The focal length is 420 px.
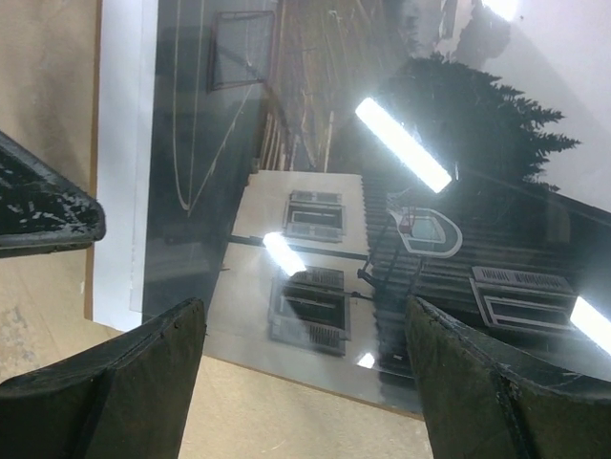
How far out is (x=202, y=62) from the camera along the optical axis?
7.53 inches

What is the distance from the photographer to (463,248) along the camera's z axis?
14.5 centimetres

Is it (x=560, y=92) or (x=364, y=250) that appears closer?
(x=560, y=92)

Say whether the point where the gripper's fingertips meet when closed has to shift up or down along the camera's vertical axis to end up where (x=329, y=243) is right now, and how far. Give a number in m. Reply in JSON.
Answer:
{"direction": "up", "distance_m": 0.023}

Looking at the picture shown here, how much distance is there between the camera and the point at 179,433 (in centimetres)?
11.9

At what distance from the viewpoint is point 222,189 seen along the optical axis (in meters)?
0.189

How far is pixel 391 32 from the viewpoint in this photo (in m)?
0.154

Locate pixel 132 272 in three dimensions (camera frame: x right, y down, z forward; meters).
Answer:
(-0.090, 0.022, 0.216)

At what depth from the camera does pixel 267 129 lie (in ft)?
0.583

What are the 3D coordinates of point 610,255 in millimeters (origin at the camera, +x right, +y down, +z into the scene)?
(95, 8, 127)

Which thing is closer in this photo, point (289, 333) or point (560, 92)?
point (560, 92)

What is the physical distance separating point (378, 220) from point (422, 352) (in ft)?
0.173

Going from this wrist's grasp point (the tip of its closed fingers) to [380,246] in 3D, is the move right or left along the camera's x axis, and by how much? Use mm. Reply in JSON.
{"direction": "right", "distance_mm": 29}

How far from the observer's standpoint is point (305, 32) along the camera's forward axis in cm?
16.8

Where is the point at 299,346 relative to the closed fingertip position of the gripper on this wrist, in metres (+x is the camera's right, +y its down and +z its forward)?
(-0.002, 0.021, 0.027)

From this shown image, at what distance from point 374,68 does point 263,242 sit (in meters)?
0.083

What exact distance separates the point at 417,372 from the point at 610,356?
0.060 meters

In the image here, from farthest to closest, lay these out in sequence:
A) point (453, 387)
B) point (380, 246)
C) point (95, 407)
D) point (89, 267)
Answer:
point (89, 267), point (380, 246), point (453, 387), point (95, 407)

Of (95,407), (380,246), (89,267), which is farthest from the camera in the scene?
(89,267)

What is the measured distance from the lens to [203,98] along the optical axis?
192 mm

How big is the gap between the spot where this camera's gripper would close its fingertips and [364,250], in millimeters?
34

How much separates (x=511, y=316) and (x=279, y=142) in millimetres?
110

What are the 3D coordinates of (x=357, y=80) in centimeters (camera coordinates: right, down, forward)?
(2.0, -5.7, 16.0)

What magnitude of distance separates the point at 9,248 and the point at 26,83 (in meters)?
0.176

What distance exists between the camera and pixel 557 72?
13.1 centimetres

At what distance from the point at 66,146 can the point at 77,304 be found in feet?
0.303

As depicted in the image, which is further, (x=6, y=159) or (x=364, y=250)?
(x=364, y=250)
